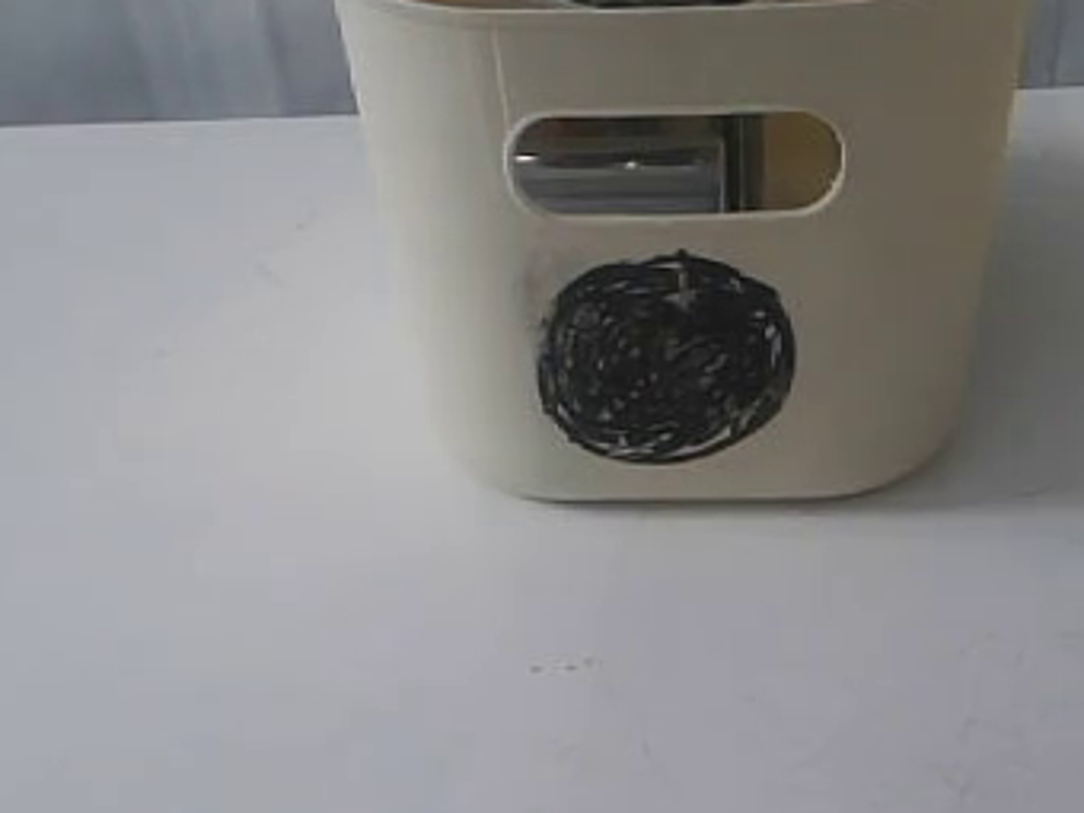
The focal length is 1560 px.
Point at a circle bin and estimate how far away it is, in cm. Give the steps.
Pixel: (766, 349)
Edges: (377, 181), (999, 181)
Span in pixels = 999 - 377 = 622 px
Real span ≈ 15.6 cm
Depth = focal length · real span / span in pixels = 1560 · 15.6 / 622 = 39.1 cm
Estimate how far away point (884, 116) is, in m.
0.362
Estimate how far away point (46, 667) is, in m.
0.394
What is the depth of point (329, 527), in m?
0.442
